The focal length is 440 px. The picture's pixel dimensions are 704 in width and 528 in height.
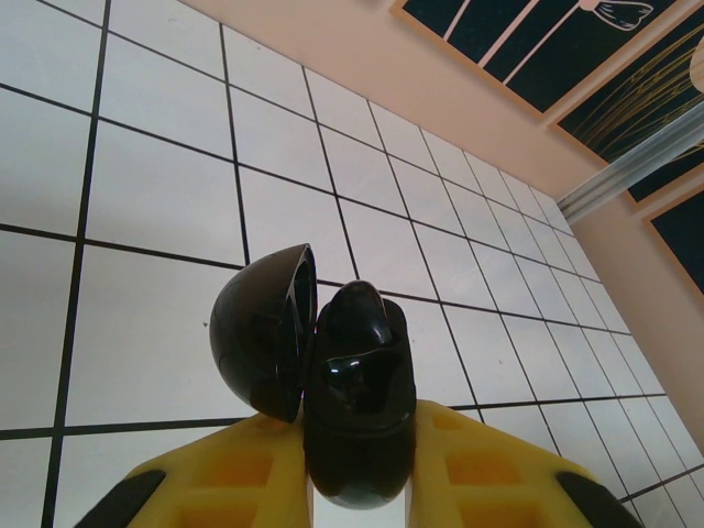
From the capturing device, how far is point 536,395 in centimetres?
43.3

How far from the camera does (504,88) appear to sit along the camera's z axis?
0.602m

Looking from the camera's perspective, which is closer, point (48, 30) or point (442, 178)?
point (48, 30)

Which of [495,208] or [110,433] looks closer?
[110,433]

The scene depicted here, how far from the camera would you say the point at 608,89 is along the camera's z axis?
64.8 cm

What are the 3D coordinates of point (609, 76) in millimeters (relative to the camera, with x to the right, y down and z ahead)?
(378, -276, 627)

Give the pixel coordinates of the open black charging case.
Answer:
(354, 363)

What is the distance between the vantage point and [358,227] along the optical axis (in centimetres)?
40.0

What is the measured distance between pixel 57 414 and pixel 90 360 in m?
0.027

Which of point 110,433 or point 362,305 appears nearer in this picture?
point 362,305

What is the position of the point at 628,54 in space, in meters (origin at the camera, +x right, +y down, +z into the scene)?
(0.389, -0.296, 0.600)

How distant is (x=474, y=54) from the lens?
0.545 meters

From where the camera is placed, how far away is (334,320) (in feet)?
0.286

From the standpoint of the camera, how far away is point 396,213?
455 mm

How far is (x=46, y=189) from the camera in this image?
0.777 ft

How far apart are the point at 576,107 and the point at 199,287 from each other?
25.67 inches

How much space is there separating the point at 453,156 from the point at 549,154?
8.60 inches

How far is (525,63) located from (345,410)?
2.047 feet
